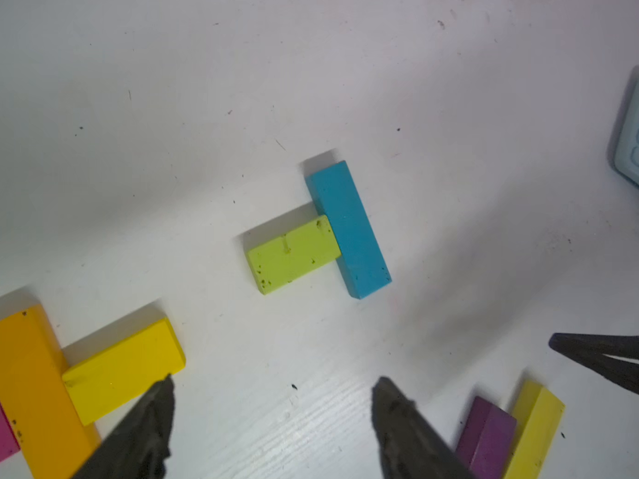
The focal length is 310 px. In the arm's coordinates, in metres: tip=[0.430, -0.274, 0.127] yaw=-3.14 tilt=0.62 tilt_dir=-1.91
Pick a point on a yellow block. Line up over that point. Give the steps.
Yellow block: pixel (123, 369)
Where the gripper would land: (234, 319)
Offset right in the picture ≈ -0.064 m
Offset up in the picture ≈ -0.021 m
Picture right, in the arm's axes = (cos(yaw), sin(yaw)) = (cos(-3.14), sin(-3.14)) = (-1.000, -0.002)
Picture up, in the arm's axes = (-sin(yaw), cos(yaw)) = (0.002, -1.000)
Move = offset right × picture right + offset up × picture up = -0.064 × (-1.000, -0.002) + (-0.021) × (0.002, -1.000) = (0.064, 0.021) m
New position = tip + move = (0.430, -0.274) + (0.064, 0.021) = (0.494, -0.253) m
Length of the move = √(0.064² + 0.021²) = 0.067 m
Lined up before the move (within 0.02 m)? 0.067 ≥ 0.02, so no
